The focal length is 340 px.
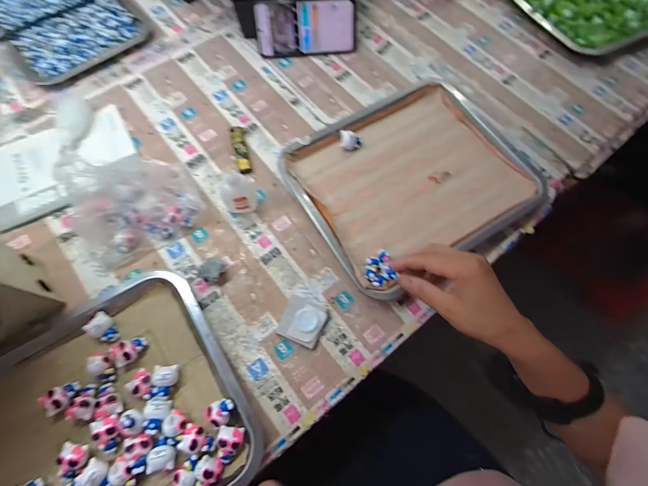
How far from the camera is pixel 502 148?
1.642ft

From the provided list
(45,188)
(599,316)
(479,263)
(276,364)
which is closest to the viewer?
(479,263)

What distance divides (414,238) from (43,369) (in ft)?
1.563

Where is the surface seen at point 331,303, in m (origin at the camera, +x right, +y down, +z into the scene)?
(0.009, 0.076, 0.429)

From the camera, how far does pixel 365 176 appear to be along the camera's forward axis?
501 mm

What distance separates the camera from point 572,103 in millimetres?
508

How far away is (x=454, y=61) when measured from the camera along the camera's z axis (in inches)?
21.62

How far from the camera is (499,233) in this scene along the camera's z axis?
18.10 inches

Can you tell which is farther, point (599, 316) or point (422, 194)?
point (599, 316)

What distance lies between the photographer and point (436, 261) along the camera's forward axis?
34.3cm

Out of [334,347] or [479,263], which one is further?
[334,347]

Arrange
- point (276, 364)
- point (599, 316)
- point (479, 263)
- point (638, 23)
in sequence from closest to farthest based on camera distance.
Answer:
point (479, 263) → point (276, 364) → point (638, 23) → point (599, 316)

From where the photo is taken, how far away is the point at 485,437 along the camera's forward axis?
1010mm

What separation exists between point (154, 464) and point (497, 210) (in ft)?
1.643

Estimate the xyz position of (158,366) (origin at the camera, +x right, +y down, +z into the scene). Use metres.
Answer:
(-0.185, 0.138, 0.377)

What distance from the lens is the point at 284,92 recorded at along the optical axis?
0.553 m

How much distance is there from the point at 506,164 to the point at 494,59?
0.195 metres

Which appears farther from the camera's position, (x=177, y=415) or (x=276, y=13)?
(x=276, y=13)

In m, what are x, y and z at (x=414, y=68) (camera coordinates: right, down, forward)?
(0.151, -0.292, 0.565)

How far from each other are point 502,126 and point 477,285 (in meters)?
0.310

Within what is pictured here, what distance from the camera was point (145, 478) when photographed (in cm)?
34.7

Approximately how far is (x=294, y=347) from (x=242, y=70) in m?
0.457

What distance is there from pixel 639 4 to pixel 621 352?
0.986 m
